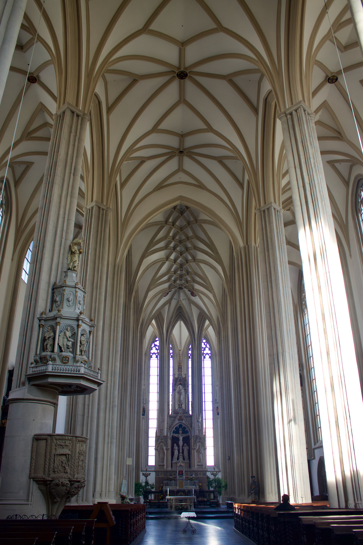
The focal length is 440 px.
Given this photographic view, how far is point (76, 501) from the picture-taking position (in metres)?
10.8

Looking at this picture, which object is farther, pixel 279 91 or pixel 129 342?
pixel 129 342

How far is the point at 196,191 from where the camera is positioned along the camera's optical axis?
2075 centimetres

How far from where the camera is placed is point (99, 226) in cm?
1465

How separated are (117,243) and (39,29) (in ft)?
29.6

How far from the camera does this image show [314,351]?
8469mm

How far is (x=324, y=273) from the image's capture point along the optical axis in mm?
8727

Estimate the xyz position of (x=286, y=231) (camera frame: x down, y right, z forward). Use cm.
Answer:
(-205, 528, 2180)

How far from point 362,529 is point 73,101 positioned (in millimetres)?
10446

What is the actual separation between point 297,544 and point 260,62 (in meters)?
11.4

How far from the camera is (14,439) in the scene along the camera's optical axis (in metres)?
7.19

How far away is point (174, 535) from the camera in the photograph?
441 inches

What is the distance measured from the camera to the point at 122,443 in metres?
21.4

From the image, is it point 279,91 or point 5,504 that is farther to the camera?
point 279,91

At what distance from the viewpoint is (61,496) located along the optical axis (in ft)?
23.4

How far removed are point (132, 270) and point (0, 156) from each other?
35.1ft

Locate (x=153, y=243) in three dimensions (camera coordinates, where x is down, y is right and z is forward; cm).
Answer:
(-158, -156, 2412)

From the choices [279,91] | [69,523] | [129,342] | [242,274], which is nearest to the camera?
[69,523]

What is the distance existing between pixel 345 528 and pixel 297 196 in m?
7.12

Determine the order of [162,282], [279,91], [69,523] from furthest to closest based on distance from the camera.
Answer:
[162,282]
[279,91]
[69,523]

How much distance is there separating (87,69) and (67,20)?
1.18 m

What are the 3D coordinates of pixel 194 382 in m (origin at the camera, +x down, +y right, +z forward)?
(8.31, 0.95, 32.88)

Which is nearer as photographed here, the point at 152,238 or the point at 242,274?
the point at 242,274
